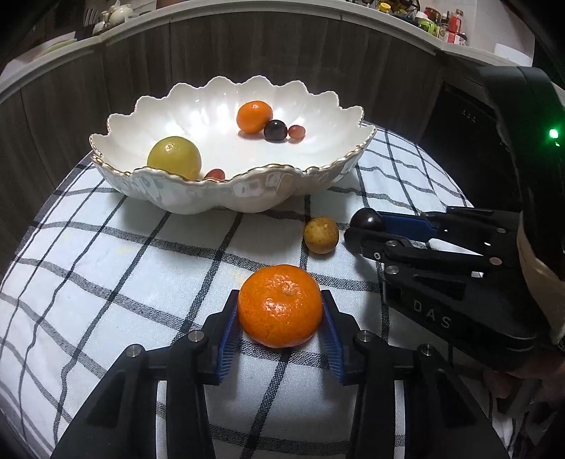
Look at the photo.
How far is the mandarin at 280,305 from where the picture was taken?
92mm
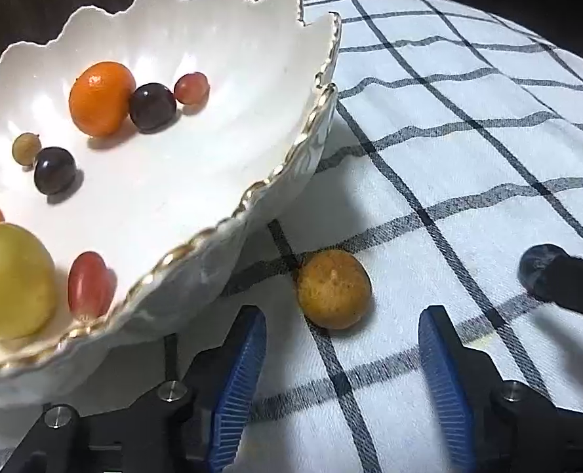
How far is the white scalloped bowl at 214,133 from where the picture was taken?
213mm
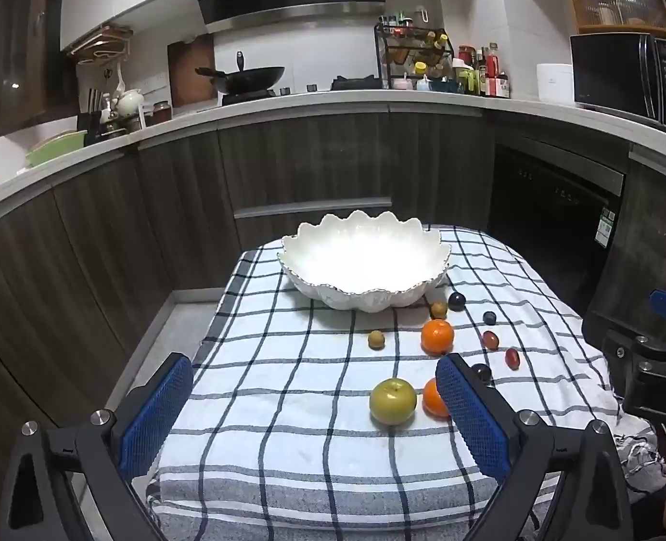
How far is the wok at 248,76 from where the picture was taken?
955mm
